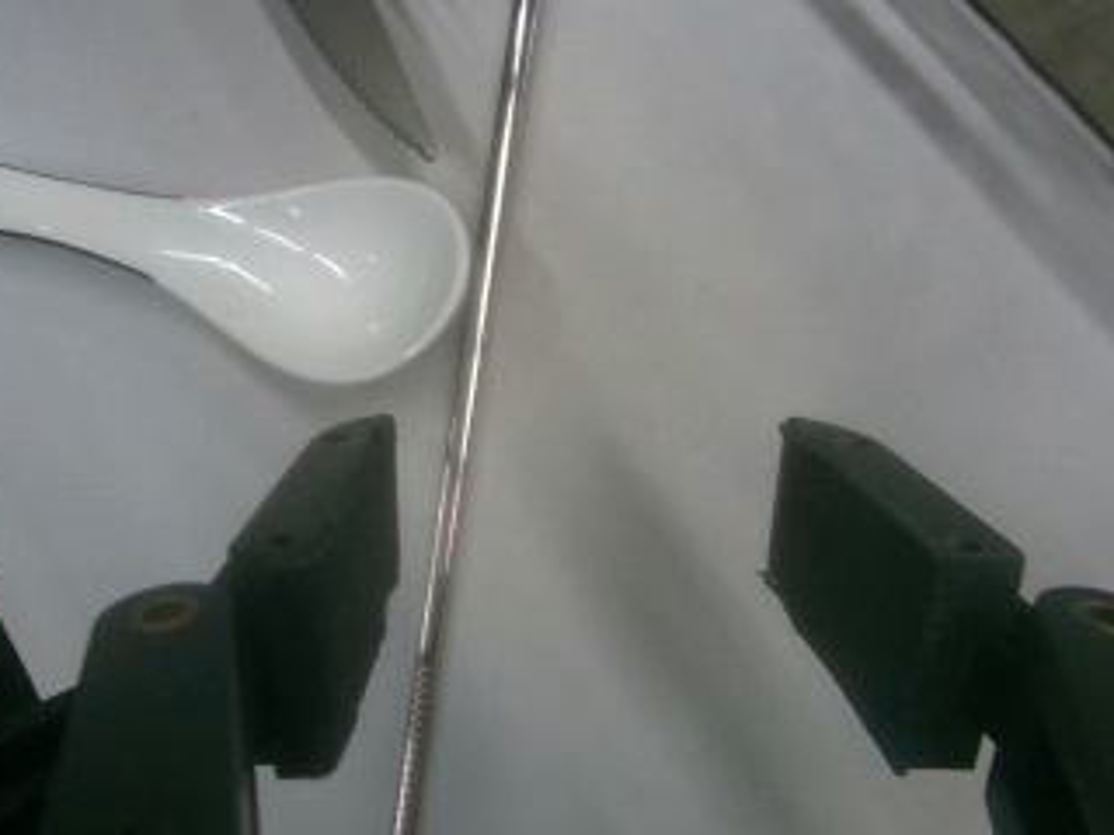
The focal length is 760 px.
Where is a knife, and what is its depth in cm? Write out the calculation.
Location: (346, 46)
Edges: (348, 89), (395, 58)
Size in pixels = √((395 − 348)² + (89 − 58)²) = 56 px
Physical size ≈ 1.1 cm
Distance = focal length × physical size ÷ size in pixels = 760 × 1.1 ÷ 56 = 14.9 cm
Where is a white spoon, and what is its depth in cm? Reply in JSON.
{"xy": [322, 269], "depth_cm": 14.8}
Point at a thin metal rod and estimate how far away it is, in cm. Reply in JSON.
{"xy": [485, 245], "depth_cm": 15.9}
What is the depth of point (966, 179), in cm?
15.4
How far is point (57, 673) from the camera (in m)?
0.151
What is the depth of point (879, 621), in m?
0.075
